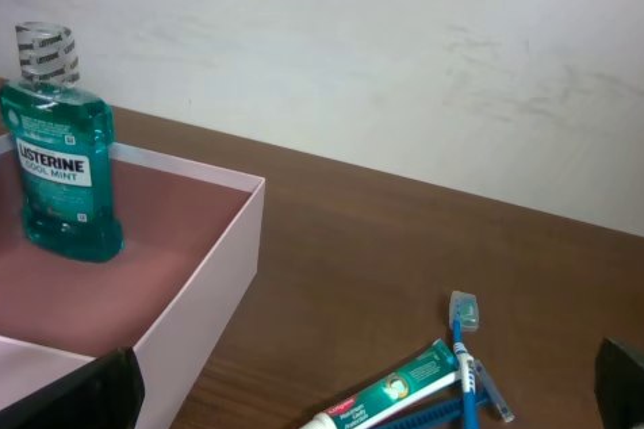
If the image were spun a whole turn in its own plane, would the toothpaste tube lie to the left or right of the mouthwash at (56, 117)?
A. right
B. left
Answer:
A
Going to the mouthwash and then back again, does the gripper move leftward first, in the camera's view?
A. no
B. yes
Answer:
B
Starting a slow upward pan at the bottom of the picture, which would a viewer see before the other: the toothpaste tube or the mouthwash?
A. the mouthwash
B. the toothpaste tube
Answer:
B
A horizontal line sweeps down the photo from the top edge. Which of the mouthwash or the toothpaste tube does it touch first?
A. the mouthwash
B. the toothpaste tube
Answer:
A
